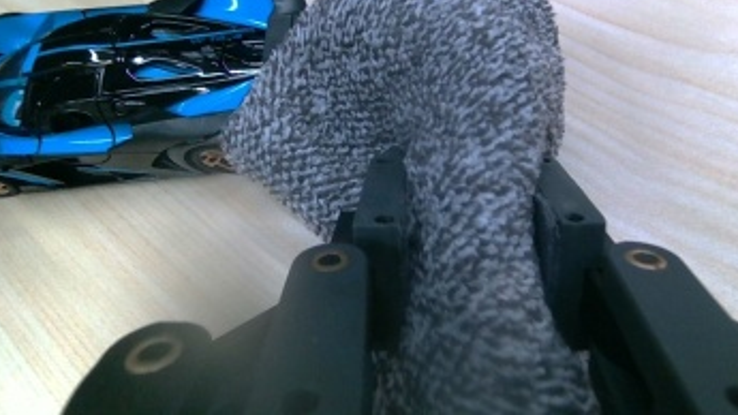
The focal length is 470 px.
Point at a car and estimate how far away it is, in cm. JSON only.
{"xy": [108, 86], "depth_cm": 14.2}
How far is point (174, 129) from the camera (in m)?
0.140
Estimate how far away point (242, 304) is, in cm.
14.1
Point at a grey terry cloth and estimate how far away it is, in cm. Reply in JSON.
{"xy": [413, 65], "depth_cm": 8.3}
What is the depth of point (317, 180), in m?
0.093
